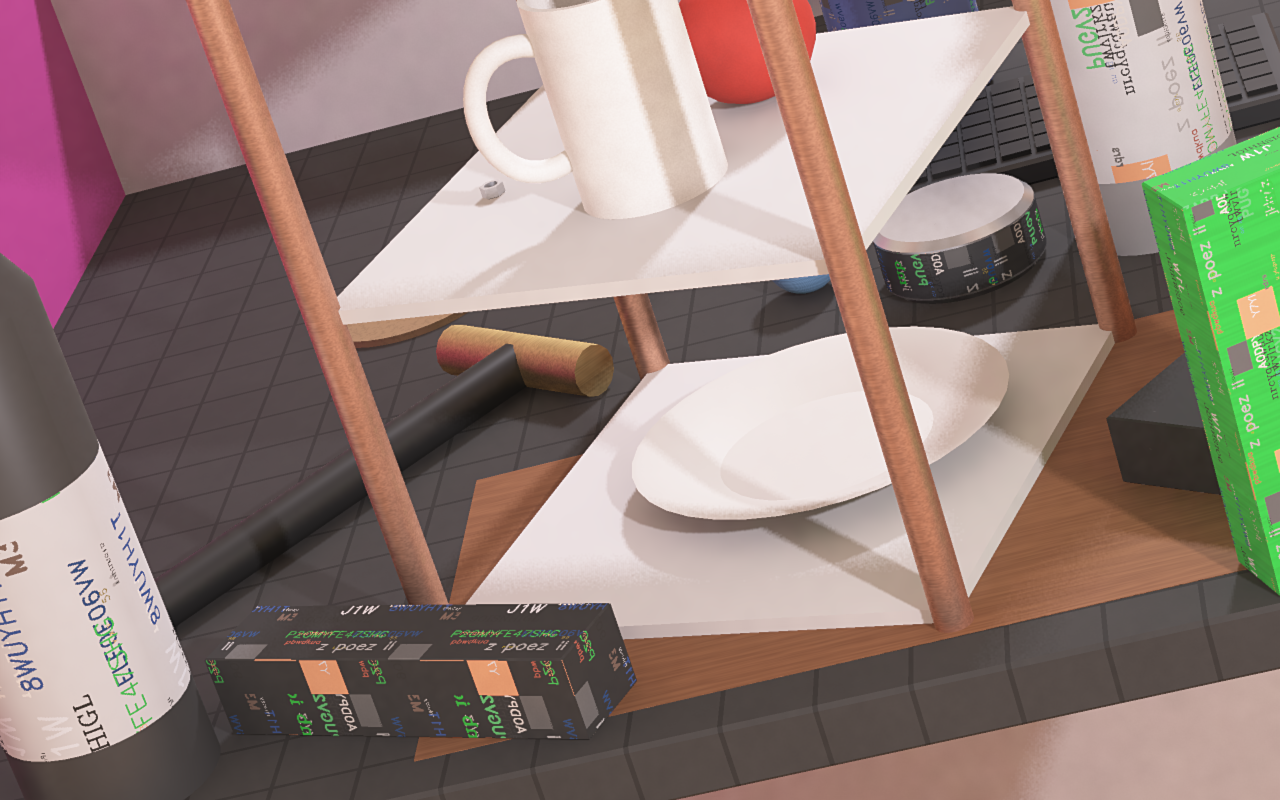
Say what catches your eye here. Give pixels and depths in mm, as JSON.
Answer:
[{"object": "box", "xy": [423, 670], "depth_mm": 1492}, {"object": "mug", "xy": [609, 104], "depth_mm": 1485}]

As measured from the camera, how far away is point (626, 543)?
160.9 cm

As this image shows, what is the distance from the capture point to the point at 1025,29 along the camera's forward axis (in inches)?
62.67

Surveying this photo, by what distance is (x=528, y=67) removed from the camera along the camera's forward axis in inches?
88.57

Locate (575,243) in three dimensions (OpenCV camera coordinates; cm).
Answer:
(-2.8, -6.7, 150.0)

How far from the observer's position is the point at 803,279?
71.12 inches

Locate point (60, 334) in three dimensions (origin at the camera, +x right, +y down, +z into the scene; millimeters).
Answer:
(-347, -39, 2106)

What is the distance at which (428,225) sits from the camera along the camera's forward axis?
1574mm

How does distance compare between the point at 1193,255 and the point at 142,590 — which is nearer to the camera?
the point at 1193,255

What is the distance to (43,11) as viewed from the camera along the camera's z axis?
2236 millimetres

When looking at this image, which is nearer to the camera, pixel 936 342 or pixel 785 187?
pixel 785 187

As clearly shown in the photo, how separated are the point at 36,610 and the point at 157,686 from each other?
0.225ft

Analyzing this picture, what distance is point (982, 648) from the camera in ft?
4.727

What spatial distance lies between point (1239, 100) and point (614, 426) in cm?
38.9

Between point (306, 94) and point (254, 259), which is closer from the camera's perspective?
point (254, 259)

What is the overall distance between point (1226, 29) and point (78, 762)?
0.798 metres

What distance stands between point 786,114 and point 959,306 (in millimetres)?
405

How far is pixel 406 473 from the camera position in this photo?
177.1cm
